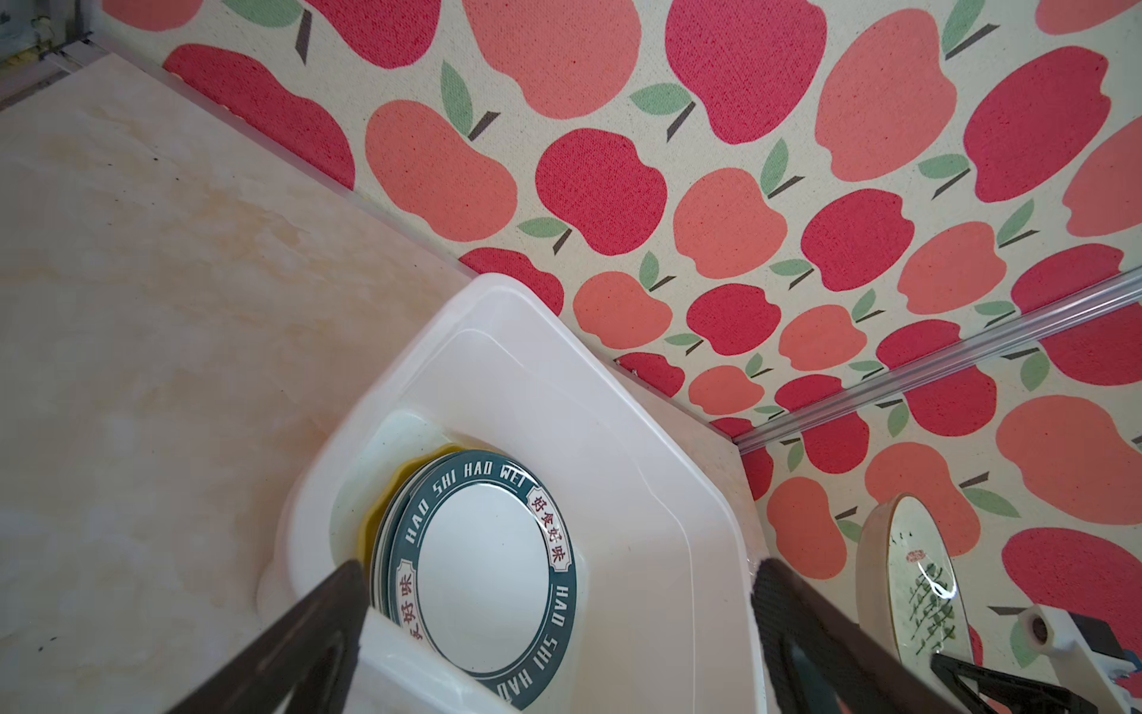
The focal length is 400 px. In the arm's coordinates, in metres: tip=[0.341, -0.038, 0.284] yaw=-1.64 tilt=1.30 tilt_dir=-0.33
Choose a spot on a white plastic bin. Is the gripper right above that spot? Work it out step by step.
White plastic bin: at (617, 420)
Going straight down, the gripper lands at: (388, 630)
Error right in the image: about 0.166 m
Error up in the image: about 0.164 m
Image right, in the arm's axes = (cos(yaw), sin(yaw)) = (cos(-1.64), sin(-1.64)) = (-0.069, -0.998)
Image up, in the arm's axes = (-sin(yaw), cos(yaw)) = (0.998, -0.069)
Move = error right * image right + error up * image up = 0.166 * (-0.069, -0.998) + 0.164 * (0.998, -0.069) = (0.152, -0.177) m
New position = tip + move = (0.341, -0.038) + (0.152, -0.177) = (0.493, -0.215) m
Length of the move = sqrt(0.152^2 + (-0.177)^2) = 0.233 m
Lined up (within 0.02 m)? 0.233 >= 0.02, so no
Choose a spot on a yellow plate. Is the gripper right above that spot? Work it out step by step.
Yellow plate: at (399, 479)
Going straight down, the gripper lands at: (388, 630)
Error right in the image: about 0.040 m
Error up in the image: about 0.117 m
Image right, in the arm's axes = (cos(yaw), sin(yaw)) = (cos(-1.64), sin(-1.64)) = (-0.069, -0.998)
Image up, in the arm's axes = (-sin(yaw), cos(yaw)) = (0.998, -0.069)
Move = error right * image right + error up * image up = 0.040 * (-0.069, -0.998) + 0.117 * (0.998, -0.069) = (0.114, -0.048) m
New position = tip + move = (0.341, -0.038) + (0.114, -0.048) = (0.455, -0.086) m
Length of the move = sqrt(0.114^2 + (-0.048)^2) = 0.124 m
Lined up (within 0.02 m)? 0.124 >= 0.02, so no
